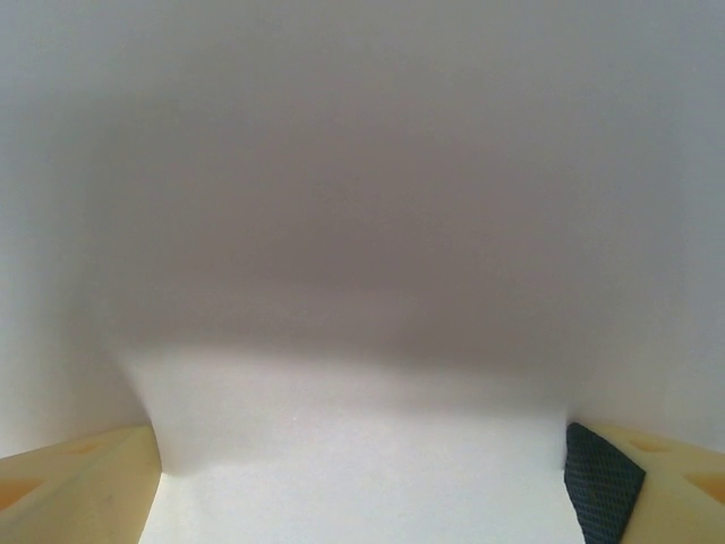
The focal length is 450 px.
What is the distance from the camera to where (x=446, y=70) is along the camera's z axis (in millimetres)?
68

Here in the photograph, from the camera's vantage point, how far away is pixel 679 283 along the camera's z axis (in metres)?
0.080

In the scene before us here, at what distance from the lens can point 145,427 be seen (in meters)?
0.088

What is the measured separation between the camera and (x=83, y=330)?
0.083 m

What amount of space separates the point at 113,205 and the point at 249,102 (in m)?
0.029

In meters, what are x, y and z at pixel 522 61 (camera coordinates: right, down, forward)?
(0.025, -0.033, 0.068)

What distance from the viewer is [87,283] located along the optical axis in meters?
0.079

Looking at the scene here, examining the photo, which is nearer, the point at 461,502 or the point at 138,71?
the point at 138,71

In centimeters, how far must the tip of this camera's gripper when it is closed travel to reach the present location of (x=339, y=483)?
1.1

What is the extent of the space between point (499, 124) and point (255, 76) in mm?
39

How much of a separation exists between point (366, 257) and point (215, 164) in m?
0.029

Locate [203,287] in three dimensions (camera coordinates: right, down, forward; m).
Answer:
(-0.029, 0.002, 0.080)

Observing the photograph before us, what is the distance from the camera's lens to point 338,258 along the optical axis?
78 mm

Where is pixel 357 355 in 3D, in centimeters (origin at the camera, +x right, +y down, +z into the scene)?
(-0.1, 1.5, 8.4)

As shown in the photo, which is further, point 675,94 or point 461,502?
point 461,502

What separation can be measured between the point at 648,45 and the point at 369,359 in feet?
0.224

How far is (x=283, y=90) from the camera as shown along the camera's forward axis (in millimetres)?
69

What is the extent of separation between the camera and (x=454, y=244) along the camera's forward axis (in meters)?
0.077

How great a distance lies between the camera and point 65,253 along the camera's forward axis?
0.078 metres

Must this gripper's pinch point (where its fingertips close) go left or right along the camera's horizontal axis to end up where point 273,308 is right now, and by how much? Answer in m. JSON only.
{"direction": "left", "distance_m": 0.017}

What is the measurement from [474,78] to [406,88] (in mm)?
11

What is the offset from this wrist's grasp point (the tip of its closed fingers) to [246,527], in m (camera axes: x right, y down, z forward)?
(-0.027, 0.021, 0.006)

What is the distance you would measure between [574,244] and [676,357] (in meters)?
0.033

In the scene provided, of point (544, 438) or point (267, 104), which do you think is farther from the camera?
point (544, 438)

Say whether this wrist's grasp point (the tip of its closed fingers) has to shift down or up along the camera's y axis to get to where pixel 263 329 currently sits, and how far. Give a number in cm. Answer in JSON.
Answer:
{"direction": "up", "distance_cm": 2.6}
